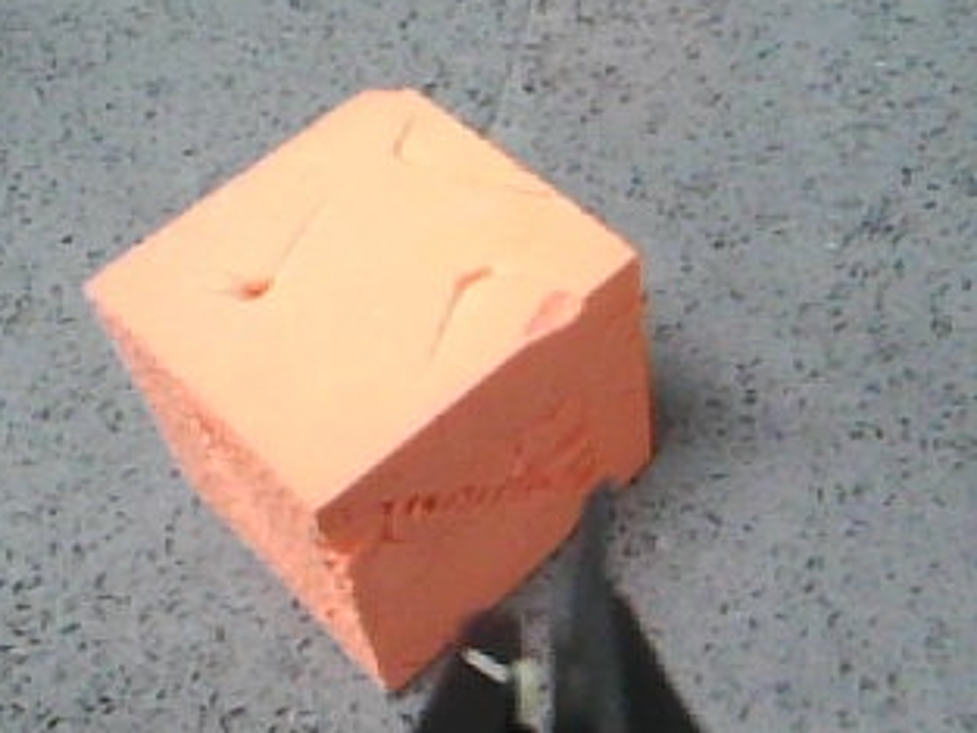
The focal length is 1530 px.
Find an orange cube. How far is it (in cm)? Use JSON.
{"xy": [382, 341], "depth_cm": 22.2}
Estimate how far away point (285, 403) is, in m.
0.217
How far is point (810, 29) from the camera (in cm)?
34.0
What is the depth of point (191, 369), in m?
0.222
